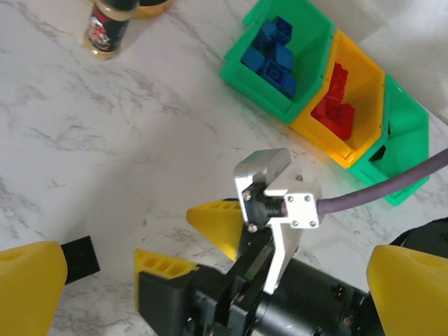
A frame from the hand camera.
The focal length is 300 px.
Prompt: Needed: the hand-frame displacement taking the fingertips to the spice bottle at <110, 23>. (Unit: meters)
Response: Roughly 0.11 m to the left, 0.05 m up and 0.25 m forward.

